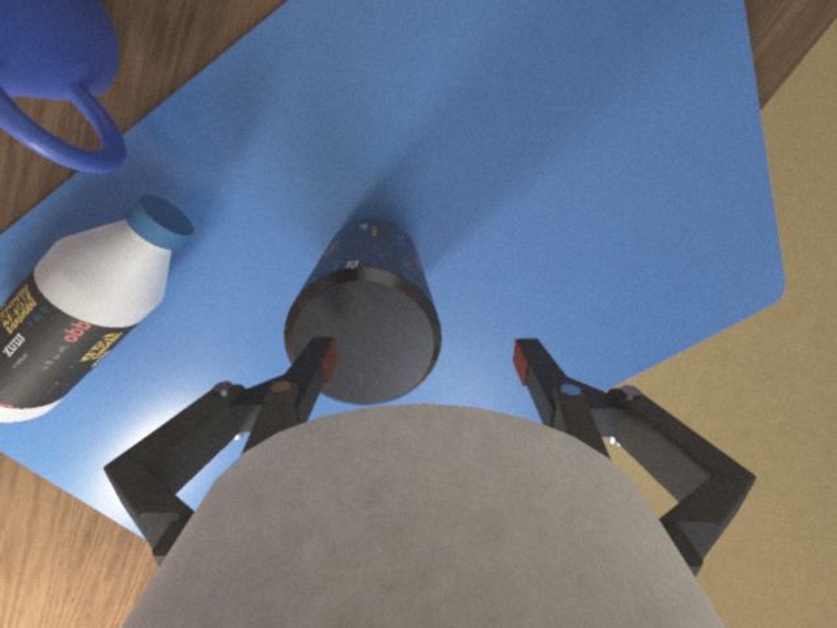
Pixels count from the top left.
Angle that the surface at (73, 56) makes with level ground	87 deg
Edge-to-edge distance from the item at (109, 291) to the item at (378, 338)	3.0 in
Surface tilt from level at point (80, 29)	87 deg
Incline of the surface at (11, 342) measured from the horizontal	12 deg
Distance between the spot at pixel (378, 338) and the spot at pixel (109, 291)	6.5 in
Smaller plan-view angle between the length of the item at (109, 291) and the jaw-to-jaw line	39 deg
